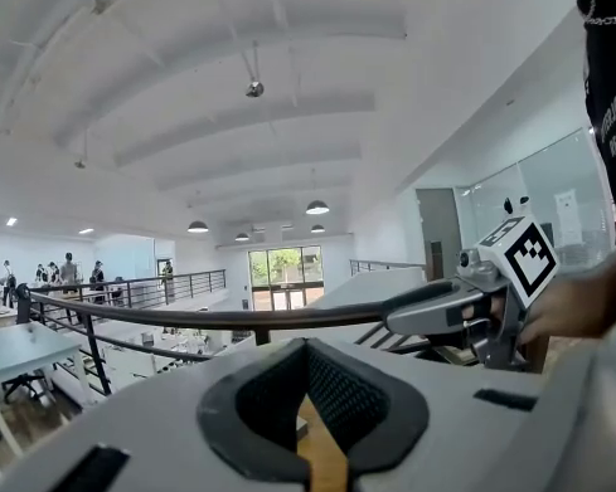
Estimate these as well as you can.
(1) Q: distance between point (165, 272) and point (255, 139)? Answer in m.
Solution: Estimated: 5.58 m.
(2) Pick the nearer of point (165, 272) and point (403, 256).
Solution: Point (403, 256) is nearer.
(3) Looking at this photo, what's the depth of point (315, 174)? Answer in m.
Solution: Roughly 5.29 m from the viewpoint.
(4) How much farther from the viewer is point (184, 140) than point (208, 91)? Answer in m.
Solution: Estimated 0.86 m.
